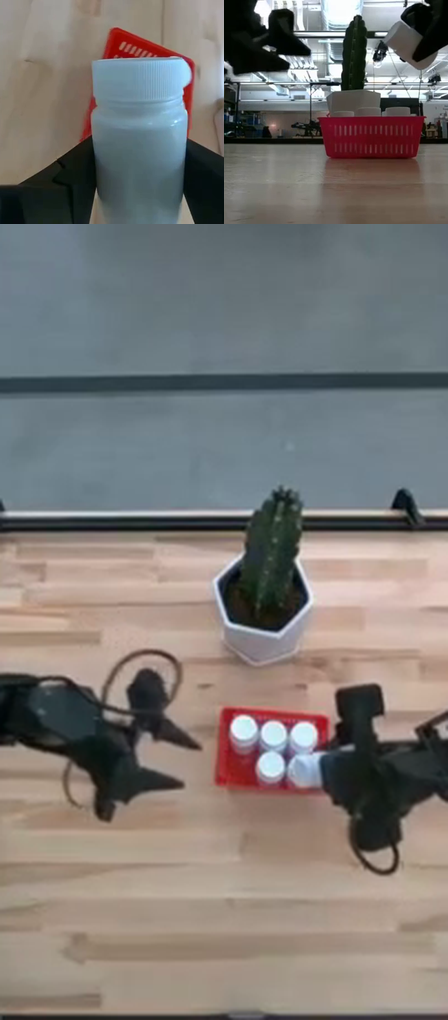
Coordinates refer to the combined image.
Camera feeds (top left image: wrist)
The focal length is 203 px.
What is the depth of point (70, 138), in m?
0.235
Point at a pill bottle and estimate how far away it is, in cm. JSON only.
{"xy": [139, 133], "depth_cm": 7.2}
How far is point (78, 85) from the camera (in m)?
0.253
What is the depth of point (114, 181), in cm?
7.9
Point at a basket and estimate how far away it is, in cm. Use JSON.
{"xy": [138, 43], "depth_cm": 23.0}
